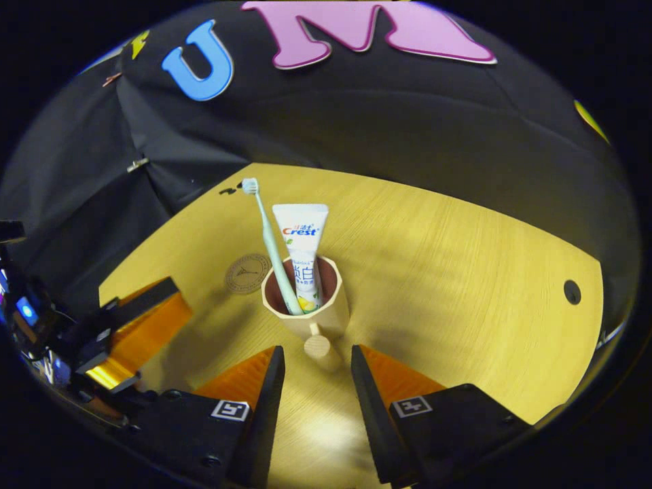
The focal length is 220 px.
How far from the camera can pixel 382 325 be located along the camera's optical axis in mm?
230

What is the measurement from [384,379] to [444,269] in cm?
22.4

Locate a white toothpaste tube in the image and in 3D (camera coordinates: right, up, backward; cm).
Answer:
(301,238), at (-1.8, 0.5, -16.2)

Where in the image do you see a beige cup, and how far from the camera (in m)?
(318, 314), 0.159 m

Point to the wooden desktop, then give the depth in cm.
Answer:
[454, 272], 26.3 cm

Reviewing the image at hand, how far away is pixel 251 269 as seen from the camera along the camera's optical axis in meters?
0.337

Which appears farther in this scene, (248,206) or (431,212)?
(248,206)

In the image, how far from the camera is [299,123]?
43.8cm

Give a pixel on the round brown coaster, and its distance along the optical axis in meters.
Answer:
(248, 274), 0.332 meters

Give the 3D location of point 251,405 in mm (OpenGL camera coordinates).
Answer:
(-32, -82, -68)

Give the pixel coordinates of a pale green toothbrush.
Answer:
(271, 244)

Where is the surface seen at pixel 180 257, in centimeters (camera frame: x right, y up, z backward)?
(-33.2, -3.1, -41.9)

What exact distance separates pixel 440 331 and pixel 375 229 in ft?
0.698

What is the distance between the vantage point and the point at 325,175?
0.544 metres

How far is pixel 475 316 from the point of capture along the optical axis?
20.7 cm

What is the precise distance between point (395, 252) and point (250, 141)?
613 millimetres

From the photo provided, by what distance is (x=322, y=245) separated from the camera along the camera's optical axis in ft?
1.158

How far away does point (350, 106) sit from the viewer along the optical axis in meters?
0.332

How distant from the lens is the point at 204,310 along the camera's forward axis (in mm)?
291

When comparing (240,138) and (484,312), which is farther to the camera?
(240,138)

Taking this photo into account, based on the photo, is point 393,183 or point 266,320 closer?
point 266,320

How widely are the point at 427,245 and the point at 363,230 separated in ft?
0.363
